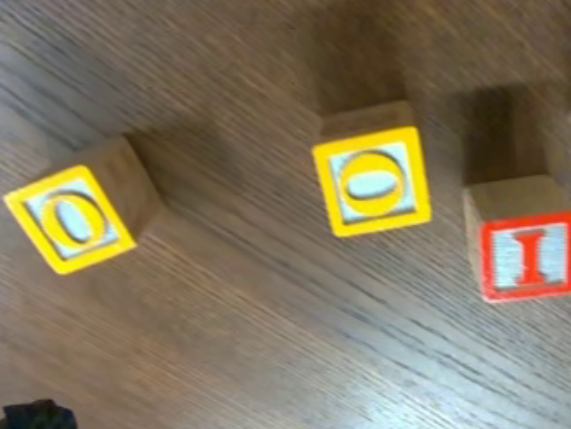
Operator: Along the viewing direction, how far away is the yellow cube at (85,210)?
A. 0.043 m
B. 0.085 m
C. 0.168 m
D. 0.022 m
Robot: C. 0.168 m
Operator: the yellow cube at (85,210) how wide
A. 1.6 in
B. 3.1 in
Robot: A. 1.6 in
